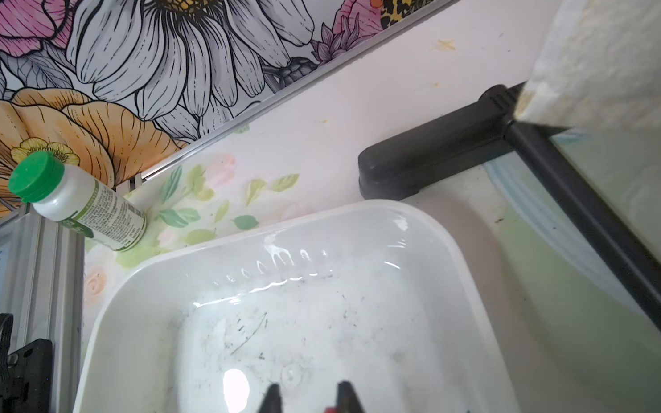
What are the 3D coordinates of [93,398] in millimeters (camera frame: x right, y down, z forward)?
(-160, 121, 183)

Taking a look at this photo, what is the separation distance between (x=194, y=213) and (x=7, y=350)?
0.216 metres

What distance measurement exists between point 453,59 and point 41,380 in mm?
498

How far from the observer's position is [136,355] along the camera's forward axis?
221 millimetres

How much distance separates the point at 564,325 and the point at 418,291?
89mm

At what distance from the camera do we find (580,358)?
189 mm

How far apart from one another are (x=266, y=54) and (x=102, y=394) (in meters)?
0.356

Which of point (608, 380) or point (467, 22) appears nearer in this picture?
point (608, 380)

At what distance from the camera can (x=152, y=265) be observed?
21.1 centimetres

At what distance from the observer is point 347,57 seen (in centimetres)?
38.8

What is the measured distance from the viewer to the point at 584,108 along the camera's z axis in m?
0.116

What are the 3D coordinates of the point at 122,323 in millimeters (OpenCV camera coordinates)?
(-159, 83, 212)

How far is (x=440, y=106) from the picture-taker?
308 millimetres

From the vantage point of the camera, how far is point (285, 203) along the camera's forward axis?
29.3cm

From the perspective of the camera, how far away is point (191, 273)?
0.741ft

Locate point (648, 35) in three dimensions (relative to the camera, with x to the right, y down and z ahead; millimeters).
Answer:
(90, -45, 96)

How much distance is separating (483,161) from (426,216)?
11.6cm

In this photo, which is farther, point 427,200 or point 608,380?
point 427,200

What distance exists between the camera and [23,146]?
1.100 ft

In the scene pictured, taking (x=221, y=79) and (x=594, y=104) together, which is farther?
(x=221, y=79)

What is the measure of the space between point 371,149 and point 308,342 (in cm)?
15.0

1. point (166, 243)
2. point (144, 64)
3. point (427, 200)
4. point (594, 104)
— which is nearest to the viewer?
point (594, 104)

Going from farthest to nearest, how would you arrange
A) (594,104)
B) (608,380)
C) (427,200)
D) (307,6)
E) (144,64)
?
(307,6)
(144,64)
(427,200)
(608,380)
(594,104)
